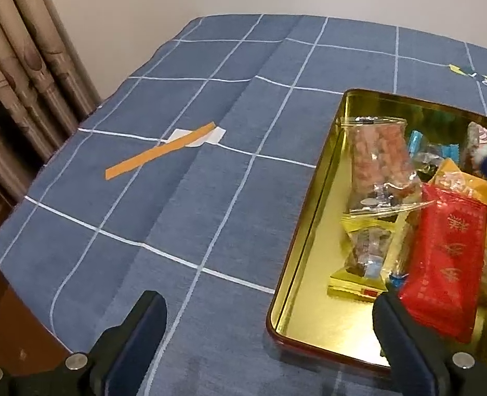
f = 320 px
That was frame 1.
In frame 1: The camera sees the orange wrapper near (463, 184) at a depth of 20.7 cm.
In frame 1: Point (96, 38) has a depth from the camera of 75.8 cm.
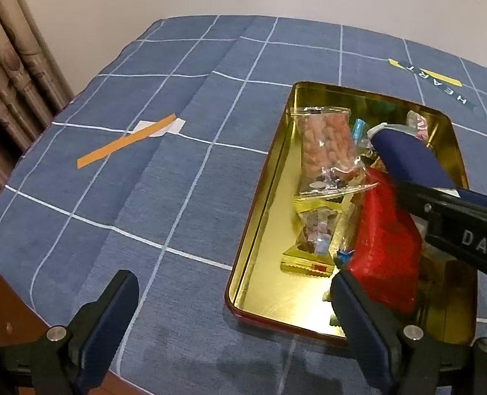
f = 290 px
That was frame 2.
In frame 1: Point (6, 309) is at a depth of 85.5 cm.
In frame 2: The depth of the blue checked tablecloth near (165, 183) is 27.7 cm.
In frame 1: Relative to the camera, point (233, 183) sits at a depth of 29.5 cm.
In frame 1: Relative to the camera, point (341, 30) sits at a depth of 46.0 cm.
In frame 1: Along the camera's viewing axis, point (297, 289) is 22.0 cm out.
